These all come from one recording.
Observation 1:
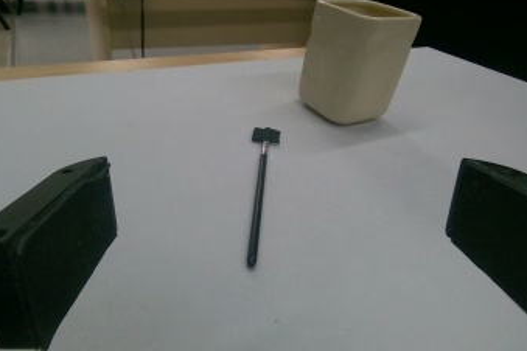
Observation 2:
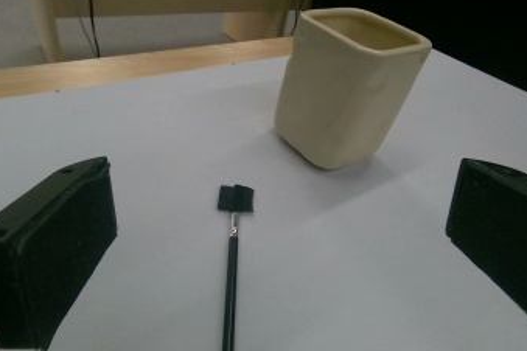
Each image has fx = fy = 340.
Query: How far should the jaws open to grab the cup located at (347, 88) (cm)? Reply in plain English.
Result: The real width of the cup located at (347, 88) is roughly 9.7 centimetres.
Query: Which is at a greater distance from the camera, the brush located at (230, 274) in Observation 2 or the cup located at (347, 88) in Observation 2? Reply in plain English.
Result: Out of the brush located at (230, 274) in Observation 2 and the cup located at (347, 88) in Observation 2, the one further from the camera is the cup.
